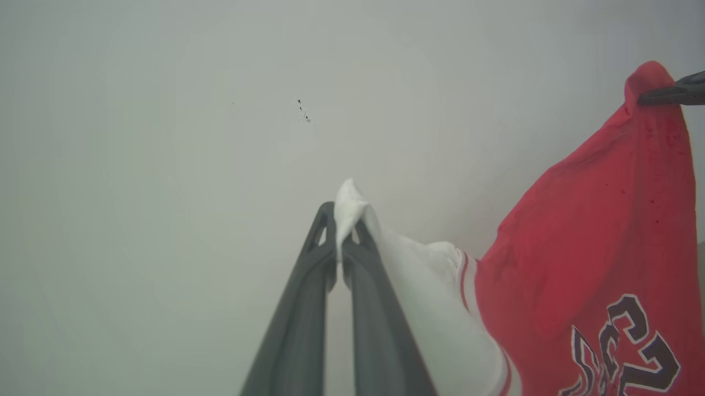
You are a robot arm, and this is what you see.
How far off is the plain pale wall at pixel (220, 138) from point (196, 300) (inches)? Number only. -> 9.3
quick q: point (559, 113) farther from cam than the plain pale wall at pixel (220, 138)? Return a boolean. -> true
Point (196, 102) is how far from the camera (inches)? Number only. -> 16.0
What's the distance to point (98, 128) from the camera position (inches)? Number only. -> 15.2
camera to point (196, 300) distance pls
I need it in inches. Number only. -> 15.0
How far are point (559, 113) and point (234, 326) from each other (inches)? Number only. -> 25.3
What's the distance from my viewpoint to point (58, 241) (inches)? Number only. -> 13.3
